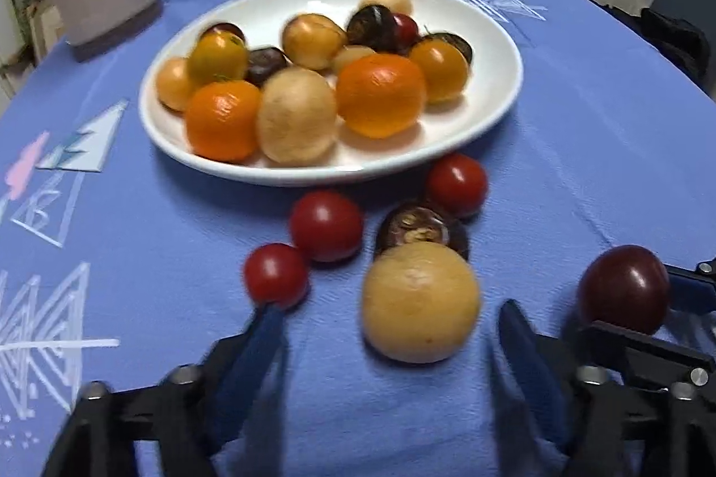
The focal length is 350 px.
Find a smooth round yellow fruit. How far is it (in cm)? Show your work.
Location: (422, 292)
Opposite edges: (361, 302), (481, 302)
Apparent span = 481 - 361 = 120 px
Physical span: about 3.8 cm
Depth = focal length * physical span / apparent span = 350 * 3.8 / 120 = 11.1 cm
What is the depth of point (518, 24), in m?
0.311
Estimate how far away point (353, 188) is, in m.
0.174
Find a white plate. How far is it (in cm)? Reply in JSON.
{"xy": [261, 13], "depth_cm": 26.1}
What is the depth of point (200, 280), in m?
0.142
